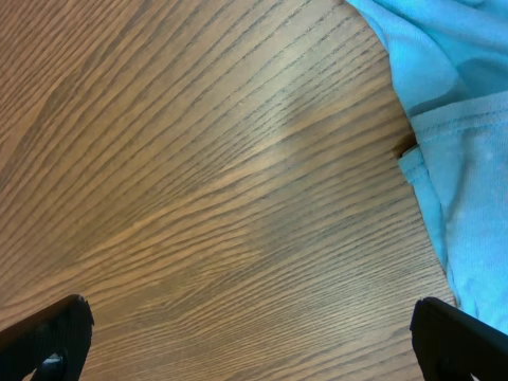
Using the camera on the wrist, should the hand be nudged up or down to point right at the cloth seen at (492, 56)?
Up.
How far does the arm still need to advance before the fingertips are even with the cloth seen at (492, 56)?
Approx. 11.7 centimeters.
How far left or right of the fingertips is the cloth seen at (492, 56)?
12.4 centimeters to the right.
